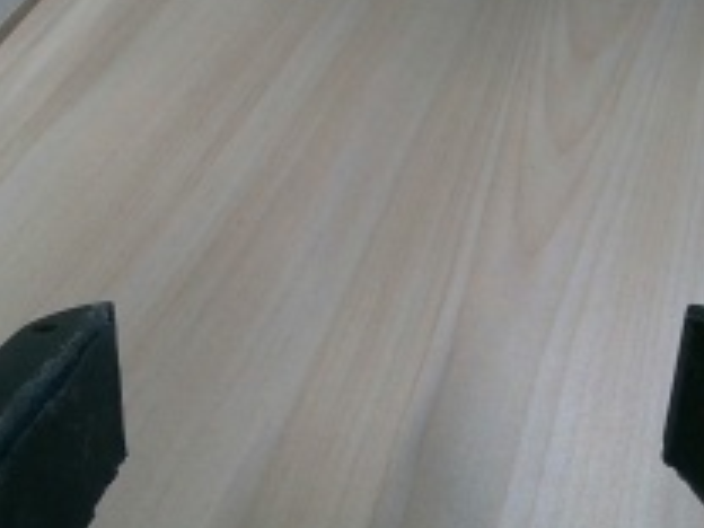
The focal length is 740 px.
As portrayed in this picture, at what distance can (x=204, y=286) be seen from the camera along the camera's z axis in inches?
6.36

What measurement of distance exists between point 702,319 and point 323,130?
0.405ft

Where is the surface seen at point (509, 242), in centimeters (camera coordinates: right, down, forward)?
(3.9, -0.5, 18.4)

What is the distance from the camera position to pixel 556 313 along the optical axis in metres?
0.174

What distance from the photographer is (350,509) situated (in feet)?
0.455

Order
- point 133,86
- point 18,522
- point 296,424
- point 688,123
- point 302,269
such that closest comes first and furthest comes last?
point 18,522, point 296,424, point 302,269, point 133,86, point 688,123

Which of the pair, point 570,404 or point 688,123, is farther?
point 688,123

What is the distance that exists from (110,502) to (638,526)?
0.103 m

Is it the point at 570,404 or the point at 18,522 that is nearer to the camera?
the point at 18,522

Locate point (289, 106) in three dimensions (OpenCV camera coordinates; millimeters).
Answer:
(-17, -42, 197)

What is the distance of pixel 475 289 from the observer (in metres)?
0.173

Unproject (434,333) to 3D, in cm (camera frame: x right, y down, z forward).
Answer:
(1.8, 1.6, 16.5)

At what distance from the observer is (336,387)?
153 mm

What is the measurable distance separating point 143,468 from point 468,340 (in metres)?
0.075

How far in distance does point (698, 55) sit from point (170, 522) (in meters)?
0.215

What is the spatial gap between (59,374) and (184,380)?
0.243ft

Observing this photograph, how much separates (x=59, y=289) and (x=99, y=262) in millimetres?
11

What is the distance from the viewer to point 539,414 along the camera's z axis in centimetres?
15.7

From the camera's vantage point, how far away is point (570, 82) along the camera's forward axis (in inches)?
8.79

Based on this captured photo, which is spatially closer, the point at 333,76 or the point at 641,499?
the point at 641,499

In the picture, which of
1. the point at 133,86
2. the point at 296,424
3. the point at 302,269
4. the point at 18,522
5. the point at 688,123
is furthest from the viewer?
the point at 688,123

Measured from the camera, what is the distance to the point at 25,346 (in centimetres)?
7.9

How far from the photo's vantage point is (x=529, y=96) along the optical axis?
8.51 inches
